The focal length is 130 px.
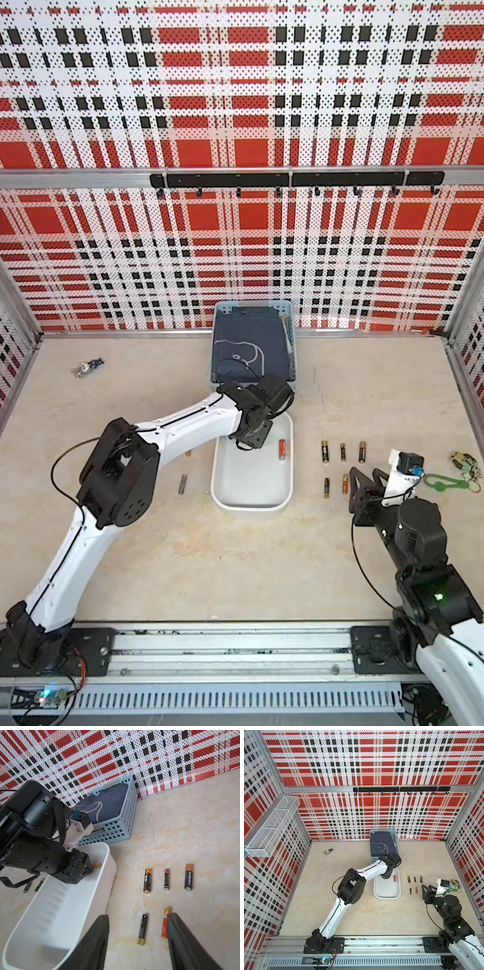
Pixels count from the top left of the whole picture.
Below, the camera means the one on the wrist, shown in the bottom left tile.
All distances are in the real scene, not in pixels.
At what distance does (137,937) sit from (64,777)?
663mm

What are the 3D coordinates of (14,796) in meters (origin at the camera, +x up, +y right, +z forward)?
(0.070, -0.147, 0.207)

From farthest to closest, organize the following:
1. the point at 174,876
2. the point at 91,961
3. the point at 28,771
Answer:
1. the point at 28,771
2. the point at 174,876
3. the point at 91,961

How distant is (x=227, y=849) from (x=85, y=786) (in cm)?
61.7

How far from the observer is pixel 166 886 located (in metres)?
0.25

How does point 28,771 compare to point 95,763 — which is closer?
point 95,763

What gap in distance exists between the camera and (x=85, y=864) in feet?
1.06

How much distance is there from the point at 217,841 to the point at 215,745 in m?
0.37

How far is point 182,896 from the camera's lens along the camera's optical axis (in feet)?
0.78

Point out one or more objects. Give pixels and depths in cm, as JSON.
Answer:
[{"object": "light blue perforated basket", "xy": [125, 813], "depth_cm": 40.5}]

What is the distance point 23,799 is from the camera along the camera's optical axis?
212 mm

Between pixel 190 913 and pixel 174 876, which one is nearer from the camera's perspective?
pixel 190 913

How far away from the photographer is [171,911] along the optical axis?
0.23m

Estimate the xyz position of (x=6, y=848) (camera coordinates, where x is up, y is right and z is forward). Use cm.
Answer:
(0.2, -15.9, 21.2)

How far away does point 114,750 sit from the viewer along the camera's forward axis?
521 millimetres

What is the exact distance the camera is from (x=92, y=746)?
0.53m

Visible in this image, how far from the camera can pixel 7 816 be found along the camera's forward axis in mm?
218

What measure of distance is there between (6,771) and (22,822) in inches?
25.45
